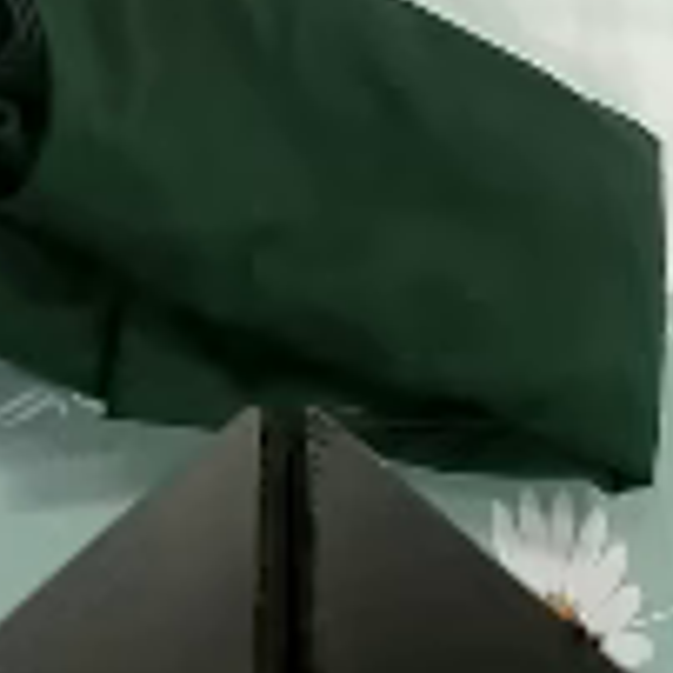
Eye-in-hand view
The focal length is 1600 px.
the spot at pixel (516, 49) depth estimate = 660 millimetres
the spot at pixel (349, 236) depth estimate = 526 millimetres
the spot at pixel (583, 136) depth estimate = 617 millimetres
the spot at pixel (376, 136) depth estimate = 537 millimetres
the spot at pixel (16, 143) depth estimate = 449 millimetres
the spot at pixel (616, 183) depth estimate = 629 millimetres
